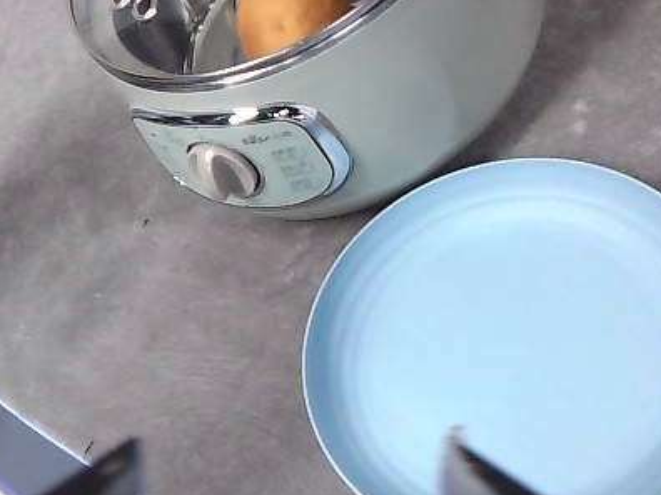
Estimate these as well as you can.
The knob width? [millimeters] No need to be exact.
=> Roughly 36 millimetres.
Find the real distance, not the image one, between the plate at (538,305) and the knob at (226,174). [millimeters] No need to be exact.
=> Roughly 171 millimetres.
